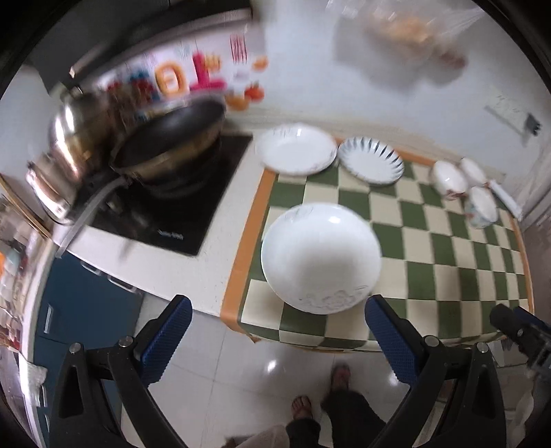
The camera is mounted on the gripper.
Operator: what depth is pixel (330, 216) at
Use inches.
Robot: 16.0 inches.
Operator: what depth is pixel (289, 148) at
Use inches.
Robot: 21.2 inches.
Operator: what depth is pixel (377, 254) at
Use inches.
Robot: 13.2 inches.
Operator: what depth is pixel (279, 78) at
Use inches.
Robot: 18.2 inches.
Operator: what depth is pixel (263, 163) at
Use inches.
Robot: 19.9 inches.
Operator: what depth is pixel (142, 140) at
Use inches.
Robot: 18.3 inches.
